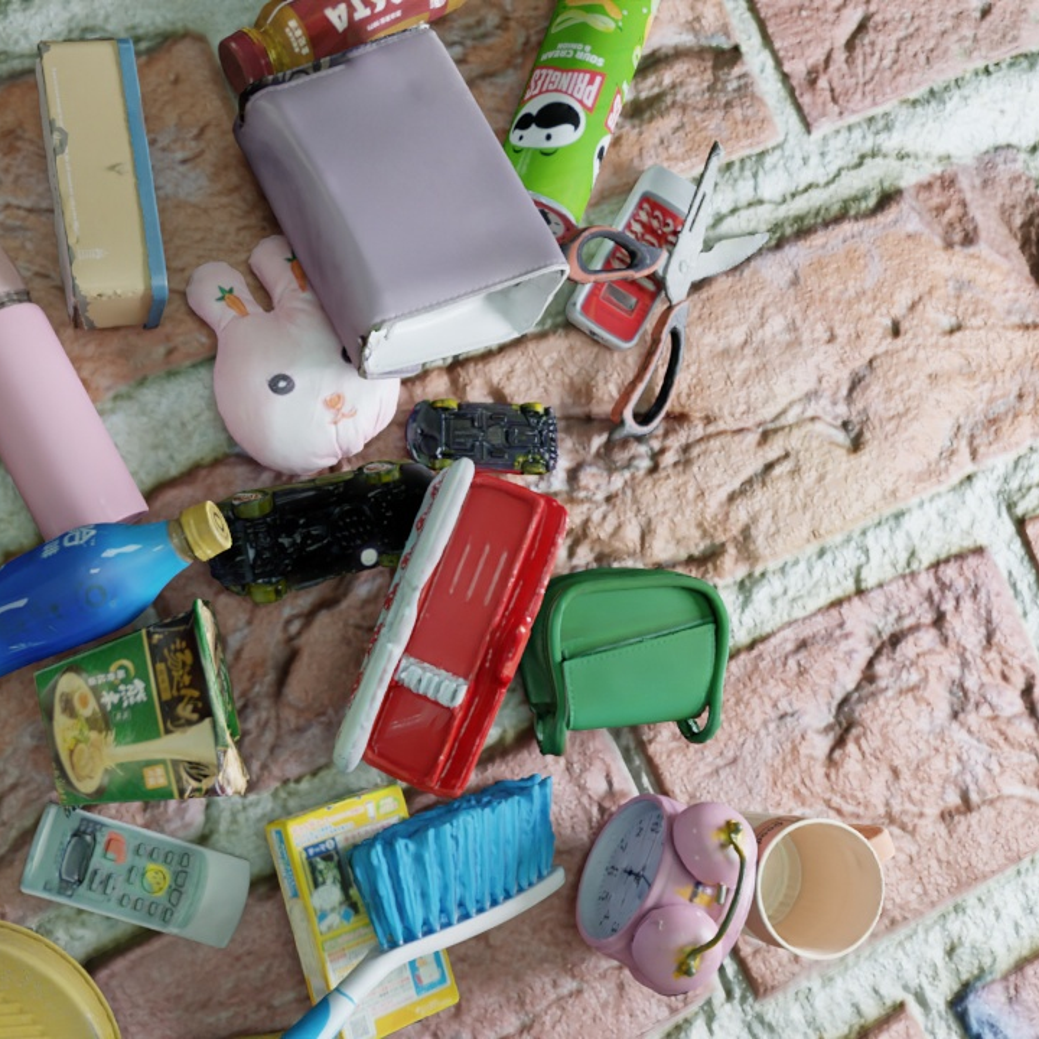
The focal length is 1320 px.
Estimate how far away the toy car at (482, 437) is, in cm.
88.0
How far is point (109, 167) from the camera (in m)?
0.795
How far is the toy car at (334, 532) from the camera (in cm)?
84.2
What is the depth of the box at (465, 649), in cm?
80.2
